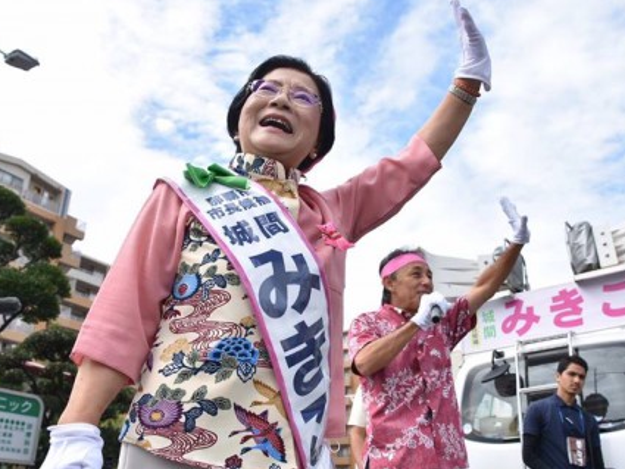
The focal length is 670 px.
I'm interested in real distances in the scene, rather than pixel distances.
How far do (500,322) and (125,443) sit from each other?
12.6 feet

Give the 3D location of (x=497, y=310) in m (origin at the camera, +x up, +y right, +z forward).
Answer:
(-0.54, 1.31, 4.68)

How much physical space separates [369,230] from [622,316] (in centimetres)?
305

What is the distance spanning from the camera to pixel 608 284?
4264 millimetres

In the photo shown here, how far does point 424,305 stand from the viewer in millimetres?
2402

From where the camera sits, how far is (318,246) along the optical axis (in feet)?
4.83

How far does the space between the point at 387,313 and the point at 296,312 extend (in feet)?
5.76

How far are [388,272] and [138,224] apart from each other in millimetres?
1946

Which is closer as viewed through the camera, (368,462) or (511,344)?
(368,462)

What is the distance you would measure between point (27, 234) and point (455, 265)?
41.4 ft

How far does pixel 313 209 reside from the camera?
1.58m

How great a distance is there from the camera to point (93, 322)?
4.00 feet

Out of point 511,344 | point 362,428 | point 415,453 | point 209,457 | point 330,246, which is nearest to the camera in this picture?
point 209,457

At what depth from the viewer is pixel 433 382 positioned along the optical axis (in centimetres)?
278

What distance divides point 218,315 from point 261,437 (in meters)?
0.24

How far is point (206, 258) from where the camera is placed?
135cm

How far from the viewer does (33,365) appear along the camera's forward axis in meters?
14.6

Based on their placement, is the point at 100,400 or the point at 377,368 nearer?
the point at 100,400

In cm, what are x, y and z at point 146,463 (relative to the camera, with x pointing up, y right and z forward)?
(-39, -28, 114)

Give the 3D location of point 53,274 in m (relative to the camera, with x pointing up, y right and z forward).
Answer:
(-0.83, -5.41, 14.32)

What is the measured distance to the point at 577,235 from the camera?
4.53 metres

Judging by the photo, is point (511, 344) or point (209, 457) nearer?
point (209, 457)

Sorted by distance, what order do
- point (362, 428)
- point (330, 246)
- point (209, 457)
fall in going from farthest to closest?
point (362, 428) > point (330, 246) > point (209, 457)
